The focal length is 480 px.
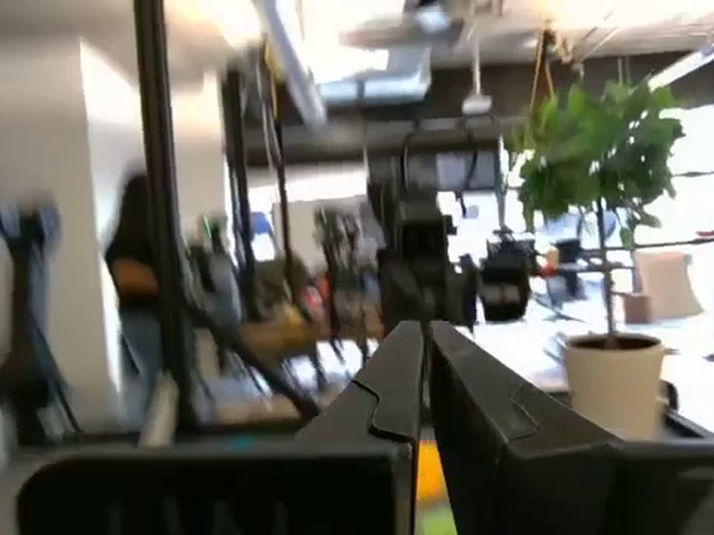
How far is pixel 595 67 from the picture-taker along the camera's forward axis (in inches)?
177.29

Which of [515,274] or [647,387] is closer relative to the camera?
[515,274]

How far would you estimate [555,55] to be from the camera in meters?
4.416

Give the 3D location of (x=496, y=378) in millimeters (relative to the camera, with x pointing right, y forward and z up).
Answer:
(22, 77, -18)

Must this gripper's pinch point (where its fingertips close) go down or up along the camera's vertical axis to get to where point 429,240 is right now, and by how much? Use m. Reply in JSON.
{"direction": "up", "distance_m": 0.046}

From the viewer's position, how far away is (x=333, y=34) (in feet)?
13.360

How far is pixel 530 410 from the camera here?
0.066 m

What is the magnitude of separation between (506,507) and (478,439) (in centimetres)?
1.2

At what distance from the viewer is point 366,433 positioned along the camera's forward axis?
2.45 inches

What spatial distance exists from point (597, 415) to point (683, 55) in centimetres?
505.5

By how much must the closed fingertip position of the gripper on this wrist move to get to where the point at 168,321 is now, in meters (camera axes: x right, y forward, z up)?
(-0.311, 0.681, -0.065)

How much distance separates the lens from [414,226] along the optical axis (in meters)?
0.454

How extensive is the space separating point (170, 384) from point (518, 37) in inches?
173.94

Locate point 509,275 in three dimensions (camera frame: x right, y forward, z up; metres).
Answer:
(0.152, 0.480, -0.008)

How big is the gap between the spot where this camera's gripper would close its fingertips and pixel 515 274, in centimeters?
39.8

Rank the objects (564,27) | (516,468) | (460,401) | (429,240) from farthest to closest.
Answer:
(564,27)
(429,240)
(460,401)
(516,468)

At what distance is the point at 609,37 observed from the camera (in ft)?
13.935

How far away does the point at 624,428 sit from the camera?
59.5 centimetres

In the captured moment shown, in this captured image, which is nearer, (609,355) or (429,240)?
(429,240)

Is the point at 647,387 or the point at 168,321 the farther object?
the point at 168,321

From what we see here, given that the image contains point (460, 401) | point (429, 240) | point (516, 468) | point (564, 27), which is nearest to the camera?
point (516, 468)

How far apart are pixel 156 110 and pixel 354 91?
4.136m

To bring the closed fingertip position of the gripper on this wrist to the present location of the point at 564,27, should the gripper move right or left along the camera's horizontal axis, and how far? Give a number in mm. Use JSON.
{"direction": "right", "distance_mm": 1773}

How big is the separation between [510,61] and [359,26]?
1.502 metres

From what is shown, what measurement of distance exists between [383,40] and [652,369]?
161.14 inches

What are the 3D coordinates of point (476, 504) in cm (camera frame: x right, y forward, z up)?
(1.8, 7.2, -3.6)

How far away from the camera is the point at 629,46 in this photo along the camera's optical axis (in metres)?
4.352
